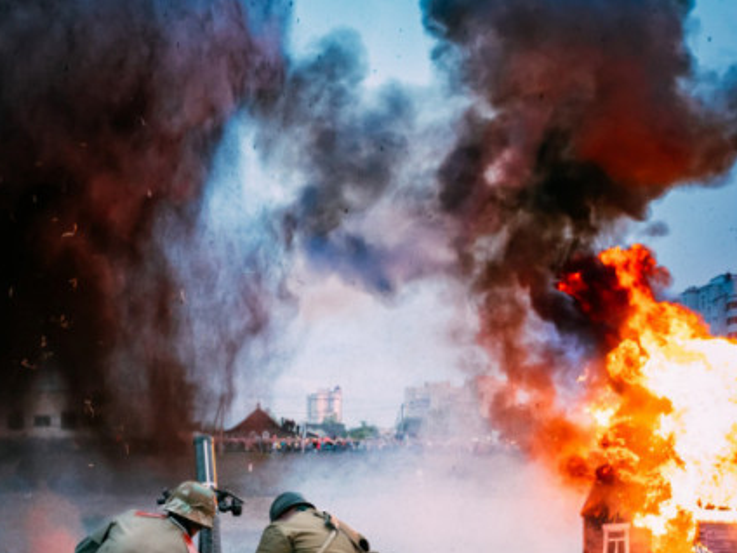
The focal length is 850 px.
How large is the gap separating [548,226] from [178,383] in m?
13.4

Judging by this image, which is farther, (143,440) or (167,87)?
(143,440)

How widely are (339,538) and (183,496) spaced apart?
180cm

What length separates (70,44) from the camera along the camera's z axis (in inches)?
871

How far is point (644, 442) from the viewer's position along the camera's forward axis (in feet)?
68.5

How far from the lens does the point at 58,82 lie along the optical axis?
22.2 meters

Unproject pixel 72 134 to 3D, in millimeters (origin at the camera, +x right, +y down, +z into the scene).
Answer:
(-7962, -3796, 22622)

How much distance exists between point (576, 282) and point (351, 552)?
18.4 m

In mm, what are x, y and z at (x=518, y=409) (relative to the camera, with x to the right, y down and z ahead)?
(6574, 5846, 37288)

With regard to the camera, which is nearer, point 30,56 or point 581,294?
point 30,56

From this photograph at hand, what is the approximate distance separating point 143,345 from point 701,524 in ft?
53.2

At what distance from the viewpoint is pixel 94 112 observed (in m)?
22.8

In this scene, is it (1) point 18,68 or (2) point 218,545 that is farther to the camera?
(1) point 18,68

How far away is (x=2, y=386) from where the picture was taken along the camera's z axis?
2409cm

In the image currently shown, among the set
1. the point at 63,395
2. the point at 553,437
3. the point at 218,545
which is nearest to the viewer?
the point at 218,545

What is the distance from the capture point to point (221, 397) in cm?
2795

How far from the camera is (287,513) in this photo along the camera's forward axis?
30.8 ft

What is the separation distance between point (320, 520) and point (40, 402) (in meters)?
18.6

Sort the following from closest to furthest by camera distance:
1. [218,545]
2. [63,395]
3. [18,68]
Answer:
[218,545] → [18,68] → [63,395]

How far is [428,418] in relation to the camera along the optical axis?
44.7 meters

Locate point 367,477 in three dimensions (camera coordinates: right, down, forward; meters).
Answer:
(-0.06, 10.90, 45.67)

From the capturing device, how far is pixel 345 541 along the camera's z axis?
9.18 m

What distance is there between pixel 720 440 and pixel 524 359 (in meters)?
12.4
